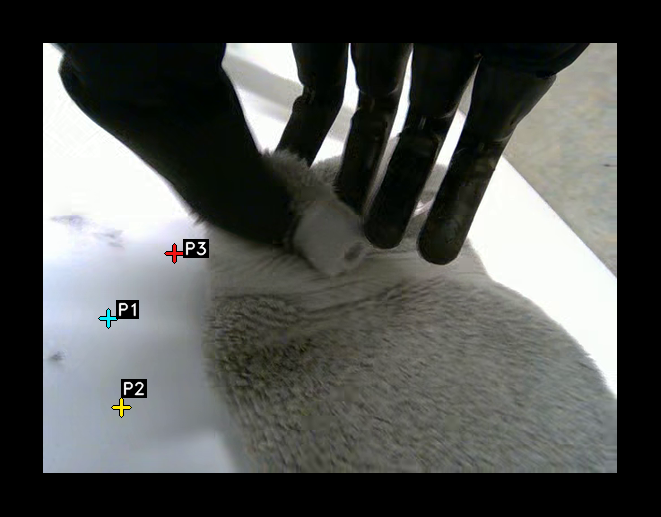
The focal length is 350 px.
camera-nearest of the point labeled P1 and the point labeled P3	the point labeled P1
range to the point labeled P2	0.108 m
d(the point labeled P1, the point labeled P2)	0.031 m
